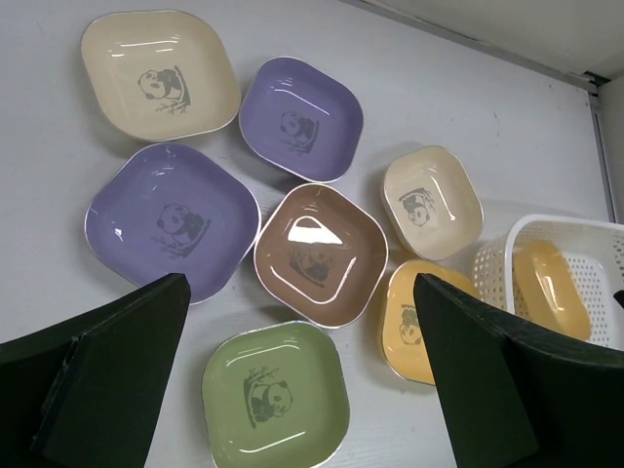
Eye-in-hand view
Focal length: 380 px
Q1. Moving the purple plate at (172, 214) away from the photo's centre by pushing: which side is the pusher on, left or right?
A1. right

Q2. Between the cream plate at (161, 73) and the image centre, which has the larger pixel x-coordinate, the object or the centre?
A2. the centre

